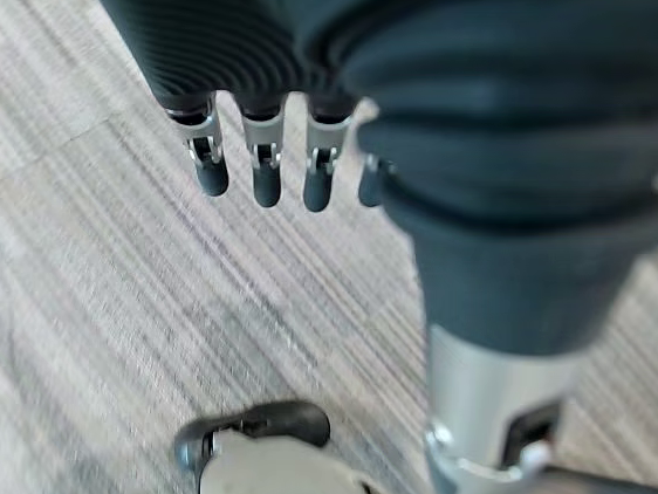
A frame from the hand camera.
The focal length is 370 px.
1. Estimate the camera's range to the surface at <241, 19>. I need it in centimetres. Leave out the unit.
5.6
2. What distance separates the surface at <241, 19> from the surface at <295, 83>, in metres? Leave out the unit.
0.017
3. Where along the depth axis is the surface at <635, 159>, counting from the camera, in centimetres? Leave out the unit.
4.4
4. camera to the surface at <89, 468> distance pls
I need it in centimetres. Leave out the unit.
41.6
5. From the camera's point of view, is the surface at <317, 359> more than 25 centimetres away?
Yep.
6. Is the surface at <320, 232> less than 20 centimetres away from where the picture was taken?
Nope.
